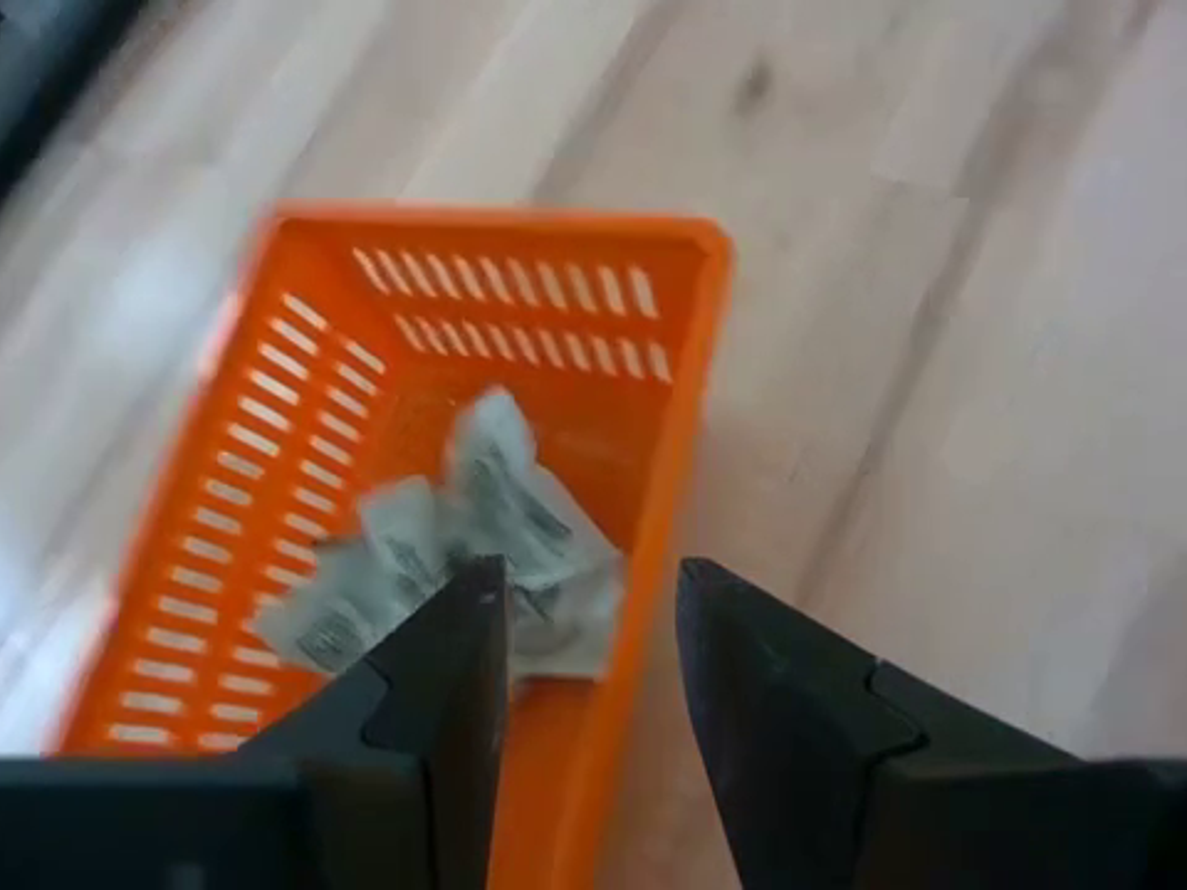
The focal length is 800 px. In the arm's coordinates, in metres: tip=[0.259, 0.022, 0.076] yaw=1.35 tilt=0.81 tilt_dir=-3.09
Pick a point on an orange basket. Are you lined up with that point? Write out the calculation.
Orange basket: at (419, 307)
Going straight down, the gripper lands at: (624, 628)
Offset right in the image ≈ -0.052 m
Offset up in the image ≈ 0.089 m
Image right, in the arm's axes = (cos(yaw), sin(yaw)) = (cos(1.35), sin(1.35)) = (0.219, 0.976)
Image up, in the arm's axes = (-sin(yaw), cos(yaw)) = (-0.976, 0.219)
Move = offset right × image right + offset up × image up = -0.052 × (0.219, 0.976) + 0.089 × (-0.976, 0.219) = (-0.098, -0.031) m
New position = tip + move = (0.259, 0.022) + (-0.098, -0.031) = (0.161, -0.009) m
Distance to move = √((-0.098)² + (-0.031)²) = 0.103 m
Lined up (within 0.02 m)? 0.103 ≥ 0.02, so no
